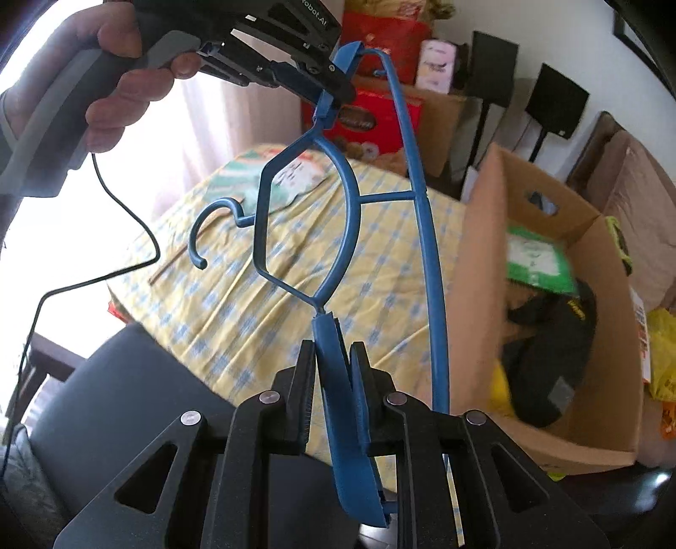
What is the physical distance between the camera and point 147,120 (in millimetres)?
341

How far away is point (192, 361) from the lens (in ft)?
0.707

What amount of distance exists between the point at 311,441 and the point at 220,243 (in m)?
0.249

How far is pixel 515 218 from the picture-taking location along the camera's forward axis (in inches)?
13.79

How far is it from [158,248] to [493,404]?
44.5 centimetres

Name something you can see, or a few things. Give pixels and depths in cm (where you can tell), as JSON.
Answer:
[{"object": "hanger", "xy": [351, 210]}, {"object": "dark chair seat", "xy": [126, 401], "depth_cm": 18.0}]

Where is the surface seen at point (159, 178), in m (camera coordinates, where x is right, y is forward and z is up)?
(-0.391, 0.466, 0.232)

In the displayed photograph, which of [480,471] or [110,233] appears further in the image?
[110,233]

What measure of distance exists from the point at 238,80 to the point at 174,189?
18.70 inches

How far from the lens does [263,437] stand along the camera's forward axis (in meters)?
0.060

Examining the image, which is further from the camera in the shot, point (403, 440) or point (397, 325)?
point (397, 325)

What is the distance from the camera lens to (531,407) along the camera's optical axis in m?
0.180

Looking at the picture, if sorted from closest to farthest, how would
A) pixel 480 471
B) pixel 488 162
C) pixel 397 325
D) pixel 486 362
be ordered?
pixel 480 471 < pixel 486 362 < pixel 397 325 < pixel 488 162

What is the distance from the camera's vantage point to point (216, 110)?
1.263 ft

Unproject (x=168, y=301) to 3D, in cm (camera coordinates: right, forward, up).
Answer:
(-18.6, 25.5, -2.4)

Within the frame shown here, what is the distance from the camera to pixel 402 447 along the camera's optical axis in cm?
6.1

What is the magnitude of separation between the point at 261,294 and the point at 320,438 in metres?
0.153

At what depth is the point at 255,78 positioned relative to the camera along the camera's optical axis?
14.6cm
